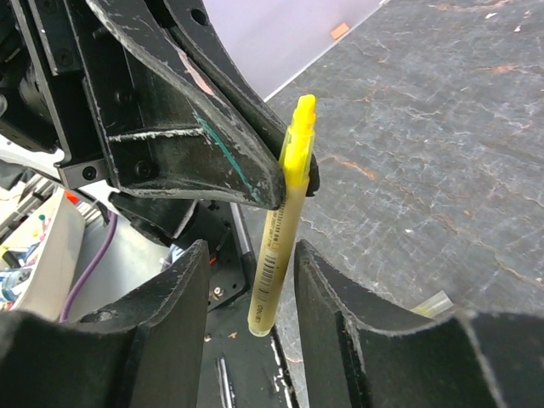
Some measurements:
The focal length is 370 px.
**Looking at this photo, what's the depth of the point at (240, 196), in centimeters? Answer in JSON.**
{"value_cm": 12.0}

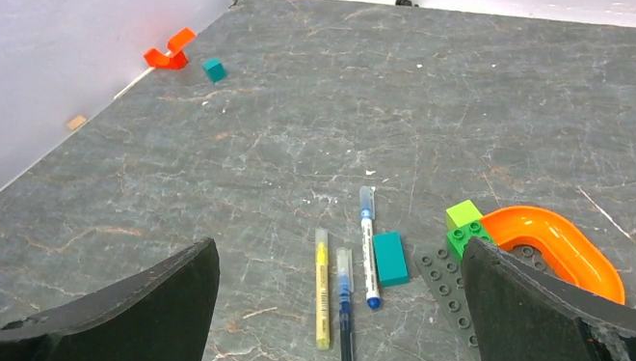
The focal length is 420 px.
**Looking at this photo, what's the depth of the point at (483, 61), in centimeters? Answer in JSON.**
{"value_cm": 54.5}

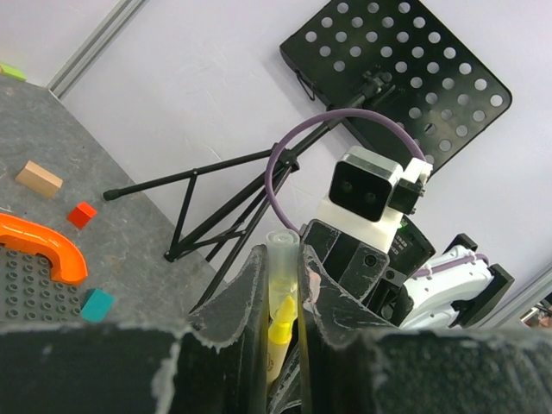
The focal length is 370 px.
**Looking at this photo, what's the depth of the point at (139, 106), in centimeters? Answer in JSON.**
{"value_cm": 83.7}

